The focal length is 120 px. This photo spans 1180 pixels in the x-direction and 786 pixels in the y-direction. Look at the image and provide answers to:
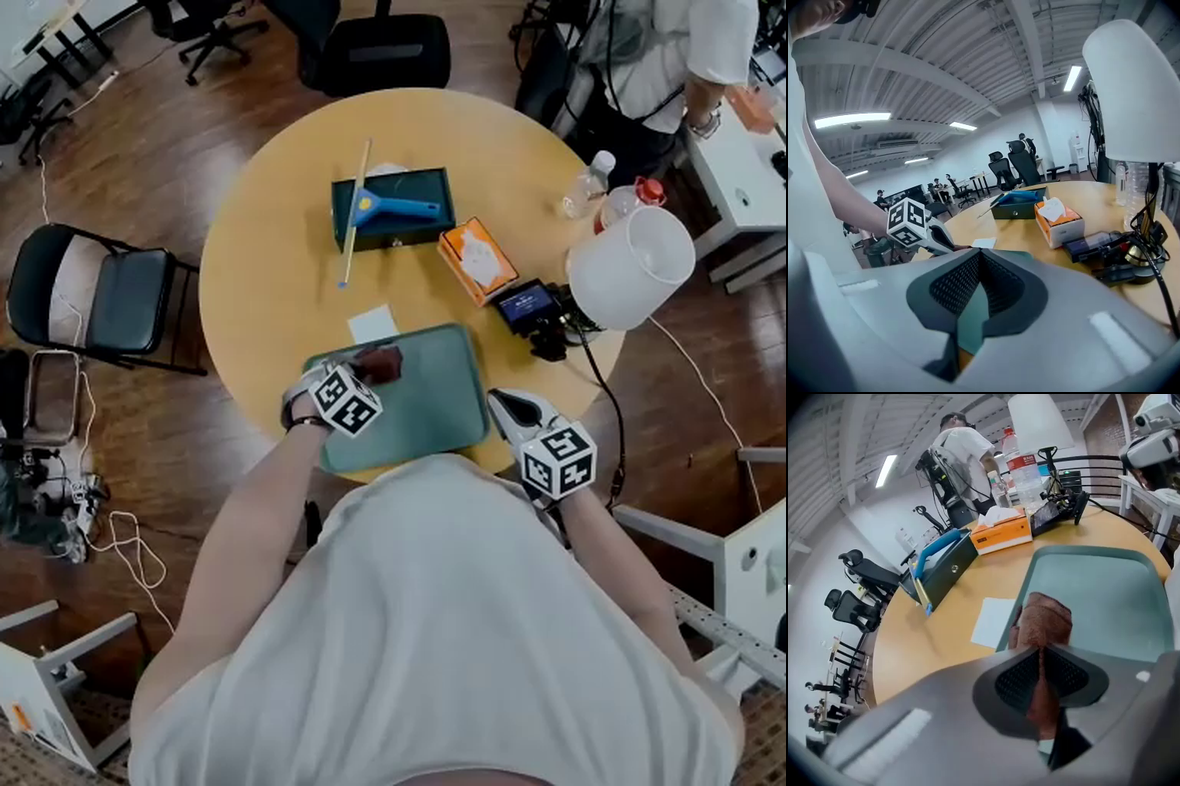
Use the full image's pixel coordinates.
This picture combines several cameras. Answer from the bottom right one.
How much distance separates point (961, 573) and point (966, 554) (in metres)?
0.053

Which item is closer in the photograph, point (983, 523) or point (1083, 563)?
point (1083, 563)

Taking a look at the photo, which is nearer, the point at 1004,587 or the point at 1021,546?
the point at 1004,587

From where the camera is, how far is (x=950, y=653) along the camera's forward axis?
196 millimetres

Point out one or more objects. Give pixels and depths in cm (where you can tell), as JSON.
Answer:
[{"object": "cloth", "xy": [1045, 619], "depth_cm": 11.6}, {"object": "tray", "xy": [1108, 596]}]

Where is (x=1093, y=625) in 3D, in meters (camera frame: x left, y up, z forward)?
(-0.142, -0.048, 0.112)

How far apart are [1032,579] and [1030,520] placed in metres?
0.233

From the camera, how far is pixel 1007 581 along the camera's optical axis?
0.234 metres

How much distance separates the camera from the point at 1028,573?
0.204 m

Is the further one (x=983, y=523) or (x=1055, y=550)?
(x=983, y=523)

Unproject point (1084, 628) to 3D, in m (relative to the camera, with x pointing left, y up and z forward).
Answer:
(-0.130, -0.052, 0.117)

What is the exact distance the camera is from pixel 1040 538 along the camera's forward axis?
27.0 cm

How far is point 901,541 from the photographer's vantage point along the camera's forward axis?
3.004m

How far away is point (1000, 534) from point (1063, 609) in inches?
9.00

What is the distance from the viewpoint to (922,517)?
3167 millimetres

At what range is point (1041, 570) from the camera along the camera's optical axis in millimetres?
207

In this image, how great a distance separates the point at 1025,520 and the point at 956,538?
0.608ft

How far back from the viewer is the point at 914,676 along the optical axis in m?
0.199
